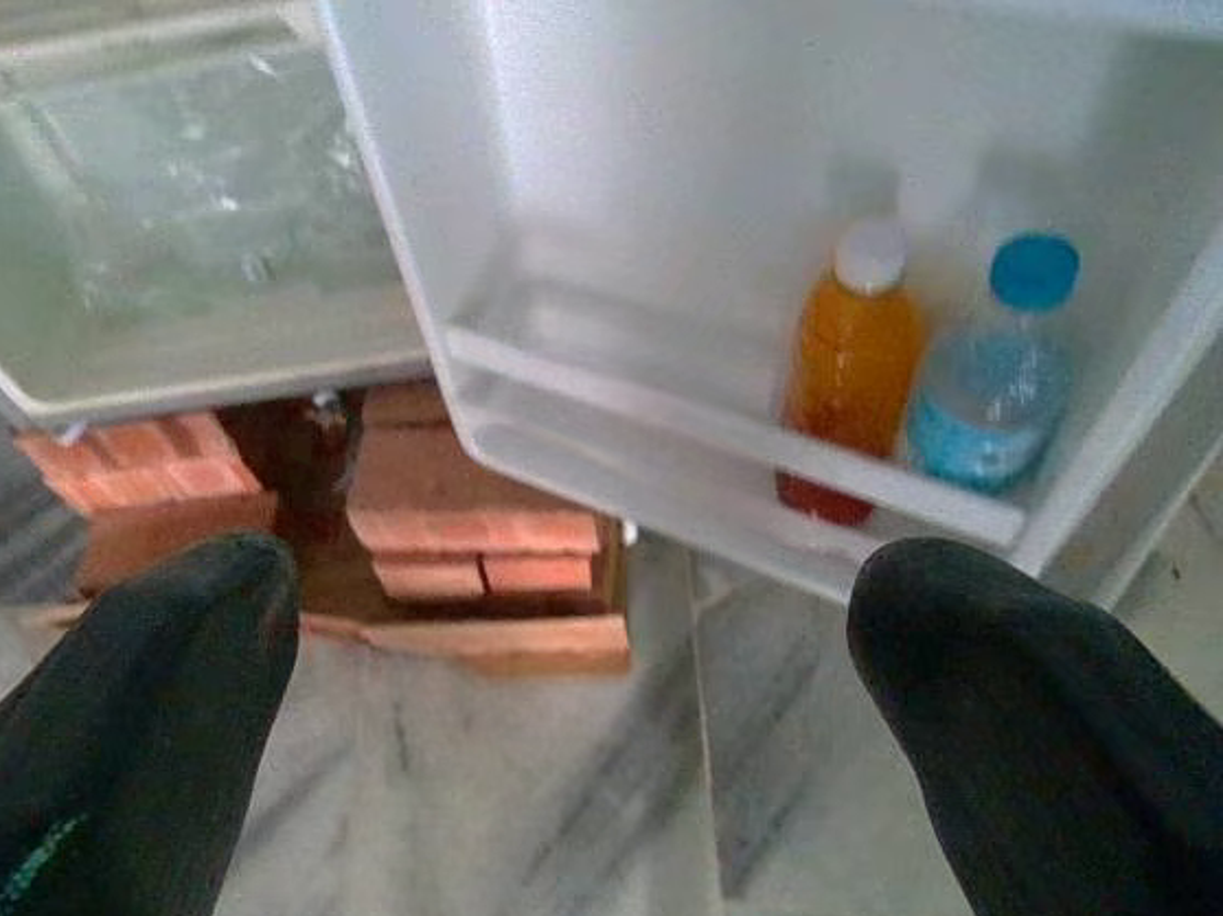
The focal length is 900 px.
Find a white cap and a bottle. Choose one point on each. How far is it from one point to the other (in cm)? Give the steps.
White cap: at (869, 257), depth ≈ 38.7 cm
Bottle: at (996, 378), depth ≈ 38.3 cm
Difference across the image ≈ 7.5 cm
Depth difference = 38.7 − 38.3 = 0.4 cm
Straight-line distance = √(difference across the image² + depth difference²) = √(7.5² + 0.4²) = 7.5 cm
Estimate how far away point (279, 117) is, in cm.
65.9
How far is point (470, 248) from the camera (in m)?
0.507
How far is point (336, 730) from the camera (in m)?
0.845
